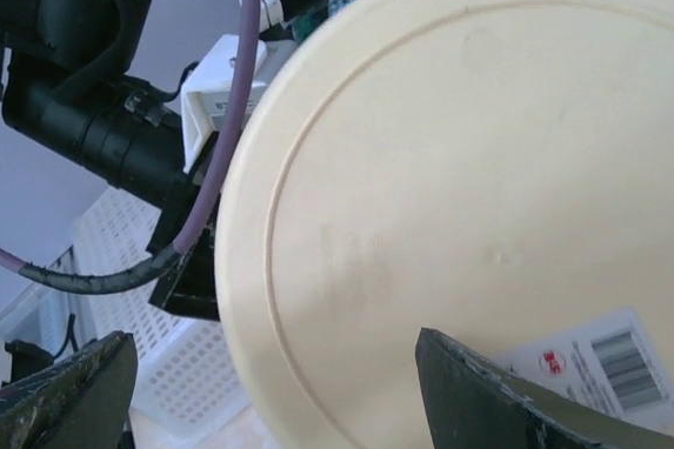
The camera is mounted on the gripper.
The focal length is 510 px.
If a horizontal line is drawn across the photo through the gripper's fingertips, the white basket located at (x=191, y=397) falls below it.
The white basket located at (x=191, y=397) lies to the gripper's left.
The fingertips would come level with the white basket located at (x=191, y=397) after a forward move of 14.6 cm.
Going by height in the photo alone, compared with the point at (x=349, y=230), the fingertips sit lower.
